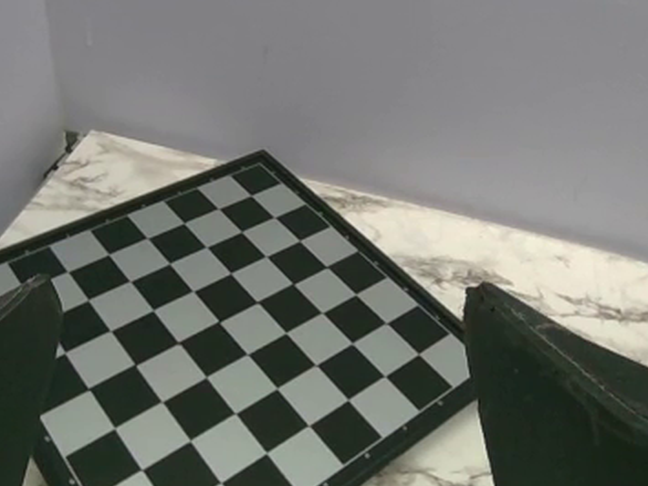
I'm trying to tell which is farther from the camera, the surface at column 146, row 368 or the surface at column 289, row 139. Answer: the surface at column 289, row 139
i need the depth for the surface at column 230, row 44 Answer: approximately 0.645 meters
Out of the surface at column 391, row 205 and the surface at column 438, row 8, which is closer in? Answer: the surface at column 438, row 8
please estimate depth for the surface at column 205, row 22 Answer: approximately 0.637 meters
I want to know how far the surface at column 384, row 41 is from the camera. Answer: approximately 0.611 meters
